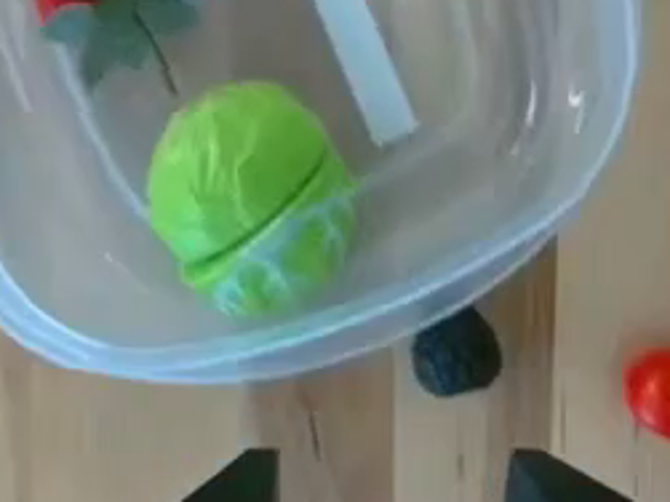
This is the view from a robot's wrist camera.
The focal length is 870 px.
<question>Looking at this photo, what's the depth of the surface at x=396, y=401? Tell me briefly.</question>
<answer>Roughly 24.0 cm.</answer>
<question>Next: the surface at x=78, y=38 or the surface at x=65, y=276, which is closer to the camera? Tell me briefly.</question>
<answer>Should be the surface at x=78, y=38.</answer>
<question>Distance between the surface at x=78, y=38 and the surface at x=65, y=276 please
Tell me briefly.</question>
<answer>About 6.8 cm apart.</answer>
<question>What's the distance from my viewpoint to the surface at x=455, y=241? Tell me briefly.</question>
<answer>Looks like 23.6 cm.</answer>
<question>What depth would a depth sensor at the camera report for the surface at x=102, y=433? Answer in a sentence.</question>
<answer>It's 24.8 cm away.</answer>
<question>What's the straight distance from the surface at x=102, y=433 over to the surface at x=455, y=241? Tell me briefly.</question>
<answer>11.5 cm</answer>
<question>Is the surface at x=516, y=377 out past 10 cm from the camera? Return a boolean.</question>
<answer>True</answer>
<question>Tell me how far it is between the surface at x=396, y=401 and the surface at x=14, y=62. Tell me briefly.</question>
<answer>About 14.3 cm apart.</answer>
